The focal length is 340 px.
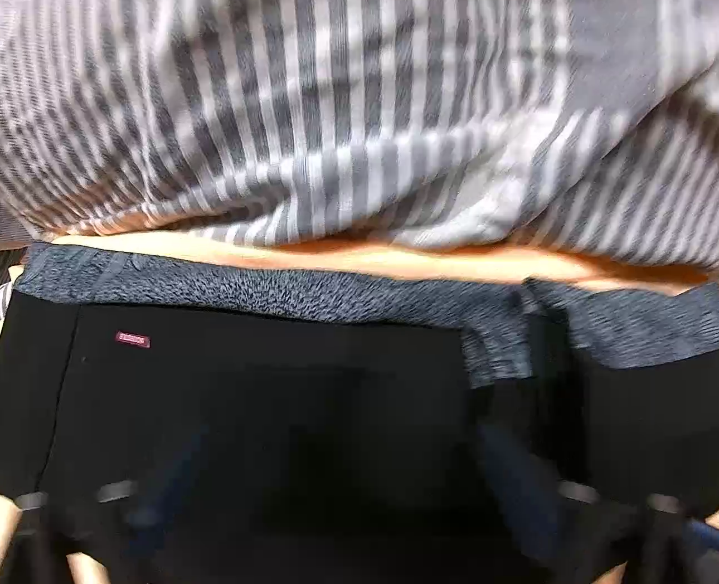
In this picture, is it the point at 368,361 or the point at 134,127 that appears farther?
the point at 368,361

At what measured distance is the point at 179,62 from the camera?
99 millimetres

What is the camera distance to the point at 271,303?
19.1cm

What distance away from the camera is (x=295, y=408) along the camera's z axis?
0.552 feet

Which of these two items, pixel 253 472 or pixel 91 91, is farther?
pixel 253 472

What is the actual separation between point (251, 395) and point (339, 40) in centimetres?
16.9

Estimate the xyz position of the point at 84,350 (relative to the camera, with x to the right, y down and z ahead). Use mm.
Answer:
(-179, 34, 170)

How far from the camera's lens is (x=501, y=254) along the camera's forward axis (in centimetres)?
19.7

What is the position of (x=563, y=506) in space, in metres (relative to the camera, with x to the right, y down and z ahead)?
(0.050, 0.050, 0.060)

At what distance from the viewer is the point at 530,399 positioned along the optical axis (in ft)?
0.56

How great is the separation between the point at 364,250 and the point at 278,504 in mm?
146

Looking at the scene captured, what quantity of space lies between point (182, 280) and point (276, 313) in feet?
0.21

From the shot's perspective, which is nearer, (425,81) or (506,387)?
(425,81)

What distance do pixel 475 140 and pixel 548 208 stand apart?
56 millimetres

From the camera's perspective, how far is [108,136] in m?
0.12

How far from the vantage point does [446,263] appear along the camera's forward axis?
200mm

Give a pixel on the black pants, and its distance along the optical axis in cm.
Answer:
(286, 444), 15.9 cm

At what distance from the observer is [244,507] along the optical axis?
0.14 m
